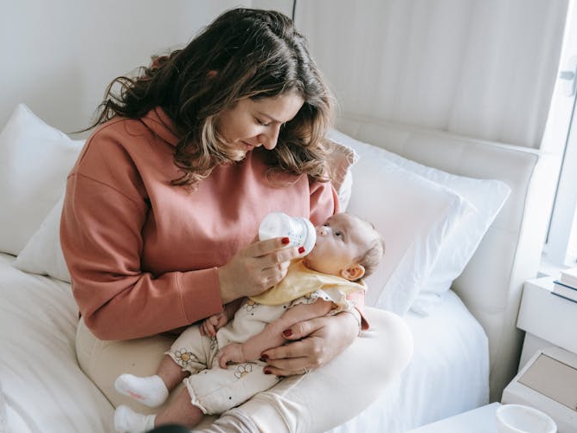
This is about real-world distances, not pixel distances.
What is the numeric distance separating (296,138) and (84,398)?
2.33 feet

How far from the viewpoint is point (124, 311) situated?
3.47 feet

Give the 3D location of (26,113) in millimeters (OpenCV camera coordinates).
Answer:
(-940, -368, 1975)

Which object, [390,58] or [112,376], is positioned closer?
[112,376]

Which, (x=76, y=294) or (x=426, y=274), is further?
(x=426, y=274)

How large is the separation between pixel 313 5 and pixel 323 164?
4.36 ft

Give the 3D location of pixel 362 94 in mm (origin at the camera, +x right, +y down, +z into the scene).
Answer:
(297, -485, 2182)

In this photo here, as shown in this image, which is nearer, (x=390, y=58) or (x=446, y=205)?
(x=446, y=205)

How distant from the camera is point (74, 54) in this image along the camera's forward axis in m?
2.41

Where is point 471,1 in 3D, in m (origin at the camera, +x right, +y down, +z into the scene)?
(0.59, -0.69, 1.75)

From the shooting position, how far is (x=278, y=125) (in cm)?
113

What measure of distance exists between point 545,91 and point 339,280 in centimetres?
91

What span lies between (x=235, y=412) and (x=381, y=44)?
1.55m

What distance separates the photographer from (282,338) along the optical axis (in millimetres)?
1072

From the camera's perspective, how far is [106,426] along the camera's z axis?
1020 millimetres

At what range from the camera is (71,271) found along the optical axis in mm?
1080

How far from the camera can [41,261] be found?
1621 millimetres

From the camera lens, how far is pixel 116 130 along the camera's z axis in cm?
110

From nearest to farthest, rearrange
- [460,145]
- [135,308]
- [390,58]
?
[135,308]
[460,145]
[390,58]

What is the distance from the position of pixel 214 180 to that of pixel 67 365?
19.4 inches

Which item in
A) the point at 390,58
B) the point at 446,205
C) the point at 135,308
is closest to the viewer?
the point at 135,308

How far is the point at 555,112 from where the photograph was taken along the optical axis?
1.60 metres

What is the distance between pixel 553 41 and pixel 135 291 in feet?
4.30
